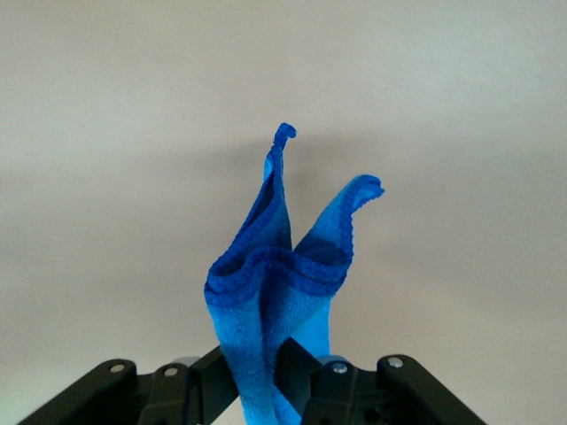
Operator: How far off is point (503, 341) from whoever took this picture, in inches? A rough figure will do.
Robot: 15 inches.
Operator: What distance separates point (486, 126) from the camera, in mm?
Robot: 322 millimeters.
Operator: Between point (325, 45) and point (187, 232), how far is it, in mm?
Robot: 271 millimeters.
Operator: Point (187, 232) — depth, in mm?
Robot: 438 millimeters.
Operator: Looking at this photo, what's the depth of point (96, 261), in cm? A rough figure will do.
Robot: 49 centimeters.
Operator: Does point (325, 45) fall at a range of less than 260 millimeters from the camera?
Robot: No.
